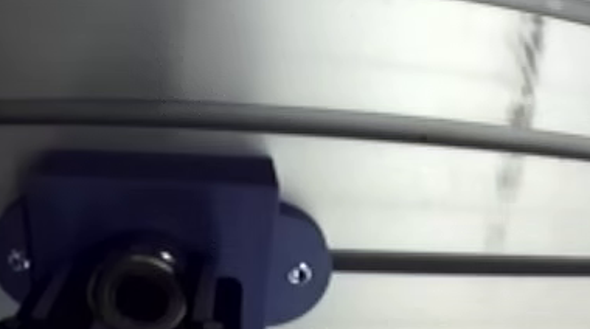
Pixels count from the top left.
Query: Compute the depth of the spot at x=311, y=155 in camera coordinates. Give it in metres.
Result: About 0.195 metres.
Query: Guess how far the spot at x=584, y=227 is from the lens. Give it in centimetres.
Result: About 21.6 centimetres.
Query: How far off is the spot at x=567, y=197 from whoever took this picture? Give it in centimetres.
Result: About 21.1 centimetres.
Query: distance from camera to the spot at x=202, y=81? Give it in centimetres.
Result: About 18.2 centimetres.
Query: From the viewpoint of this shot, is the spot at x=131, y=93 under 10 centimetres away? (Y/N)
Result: N.
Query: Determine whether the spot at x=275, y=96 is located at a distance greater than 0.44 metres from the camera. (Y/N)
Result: N.
